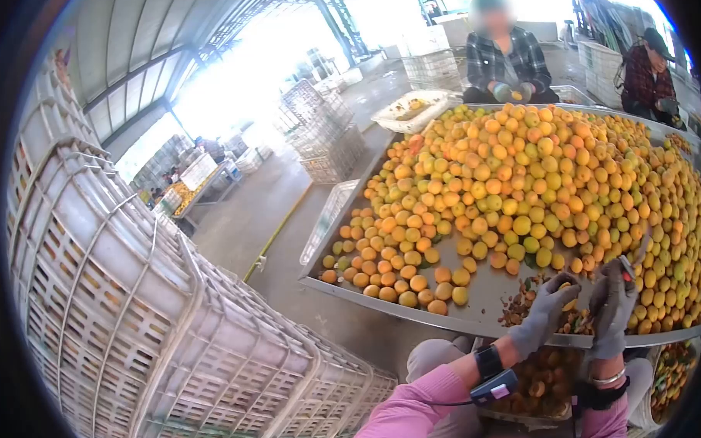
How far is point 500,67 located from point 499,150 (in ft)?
2.743

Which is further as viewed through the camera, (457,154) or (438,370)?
(457,154)

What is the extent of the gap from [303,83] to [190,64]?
12.046 metres

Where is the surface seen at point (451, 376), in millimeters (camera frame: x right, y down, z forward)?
(144, 232, 268)

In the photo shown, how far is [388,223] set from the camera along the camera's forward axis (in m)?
0.683

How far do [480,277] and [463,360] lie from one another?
28.4cm

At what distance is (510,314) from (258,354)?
0.496m

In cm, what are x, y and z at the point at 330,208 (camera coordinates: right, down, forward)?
(-10.6, -5.6, 123.0)

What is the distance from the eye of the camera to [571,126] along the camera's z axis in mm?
382

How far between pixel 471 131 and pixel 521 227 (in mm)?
311

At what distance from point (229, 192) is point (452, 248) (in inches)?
136.58

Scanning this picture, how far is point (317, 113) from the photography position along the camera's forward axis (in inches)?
64.11

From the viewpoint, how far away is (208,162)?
111.24 inches

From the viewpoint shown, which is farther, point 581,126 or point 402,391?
point 581,126

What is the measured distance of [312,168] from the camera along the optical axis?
186.5 centimetres

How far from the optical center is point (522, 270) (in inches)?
17.66

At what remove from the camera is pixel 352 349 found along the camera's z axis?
2.985 feet

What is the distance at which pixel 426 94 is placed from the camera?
1.117 m

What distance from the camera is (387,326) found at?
3.009 feet

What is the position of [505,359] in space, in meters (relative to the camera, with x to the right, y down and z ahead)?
(0.224, 0.206, 0.245)
